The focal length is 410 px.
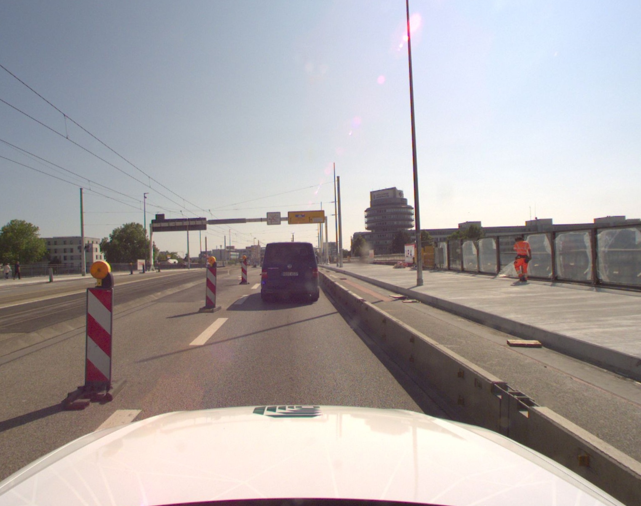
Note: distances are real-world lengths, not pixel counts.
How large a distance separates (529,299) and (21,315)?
12.7m

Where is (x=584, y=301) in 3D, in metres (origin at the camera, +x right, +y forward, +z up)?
(6.15, 10.33, -1.12)

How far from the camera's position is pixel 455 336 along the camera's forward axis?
7666mm

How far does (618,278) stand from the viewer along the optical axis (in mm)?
13016

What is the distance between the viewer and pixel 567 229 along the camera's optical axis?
15.2 metres

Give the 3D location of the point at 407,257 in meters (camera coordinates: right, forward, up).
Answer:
(7.59, 37.93, -0.40)

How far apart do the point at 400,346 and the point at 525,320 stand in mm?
3515

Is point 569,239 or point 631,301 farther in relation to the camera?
point 569,239

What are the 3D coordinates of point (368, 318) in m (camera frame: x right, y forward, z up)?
(0.89, 8.16, -1.26)

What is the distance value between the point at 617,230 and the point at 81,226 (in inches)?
1819

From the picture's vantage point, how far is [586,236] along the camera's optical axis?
14.0 meters

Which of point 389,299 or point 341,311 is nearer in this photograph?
point 341,311

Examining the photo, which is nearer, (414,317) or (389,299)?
(414,317)

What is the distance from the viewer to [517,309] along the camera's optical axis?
9.54 metres

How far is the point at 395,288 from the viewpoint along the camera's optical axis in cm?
1736

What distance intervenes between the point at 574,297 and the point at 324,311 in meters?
6.25

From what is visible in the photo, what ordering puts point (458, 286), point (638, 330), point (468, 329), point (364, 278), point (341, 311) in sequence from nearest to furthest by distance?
point (638, 330), point (468, 329), point (341, 311), point (458, 286), point (364, 278)

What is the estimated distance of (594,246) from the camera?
1373cm

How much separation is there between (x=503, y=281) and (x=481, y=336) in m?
9.28

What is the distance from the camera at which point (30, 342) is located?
6636 mm

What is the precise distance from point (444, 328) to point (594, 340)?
8.37 ft

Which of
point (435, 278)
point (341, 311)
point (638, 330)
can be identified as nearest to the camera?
point (638, 330)

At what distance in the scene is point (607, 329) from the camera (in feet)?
23.3
